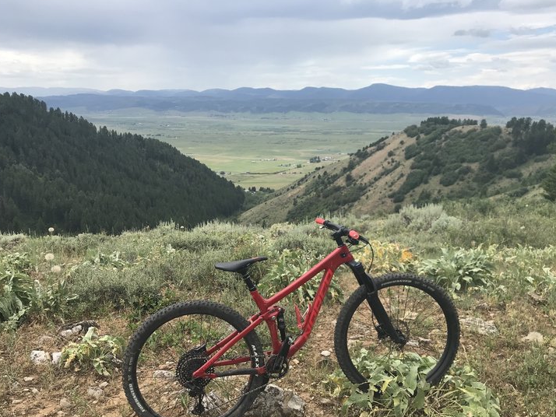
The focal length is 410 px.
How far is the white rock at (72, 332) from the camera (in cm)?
472.3
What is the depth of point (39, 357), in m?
4.250
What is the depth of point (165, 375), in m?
3.654
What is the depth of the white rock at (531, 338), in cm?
485.2
